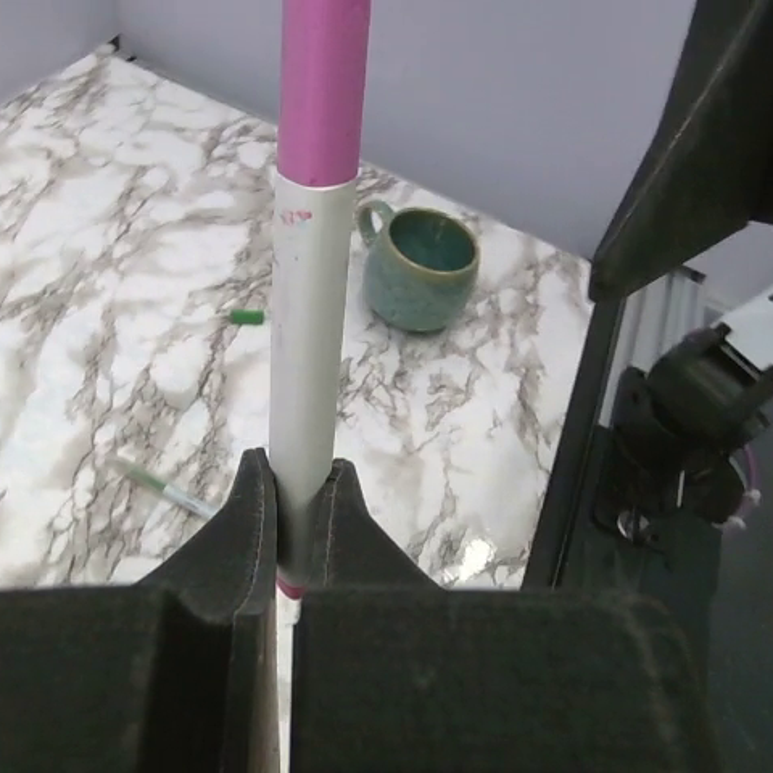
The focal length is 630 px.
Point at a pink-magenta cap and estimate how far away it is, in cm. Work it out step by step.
Pixel: (324, 31)
Edges: (281, 91), (363, 94)
Size in the image = √((363 - 281)² + (94 - 91)²) = 82 px
True size ≈ 1.1 cm
Depth = focal length × true size / size in the image = 630 × 1.1 / 82 = 8.5 cm
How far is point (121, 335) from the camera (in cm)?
55.8
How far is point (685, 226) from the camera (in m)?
0.161
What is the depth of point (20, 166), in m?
0.662
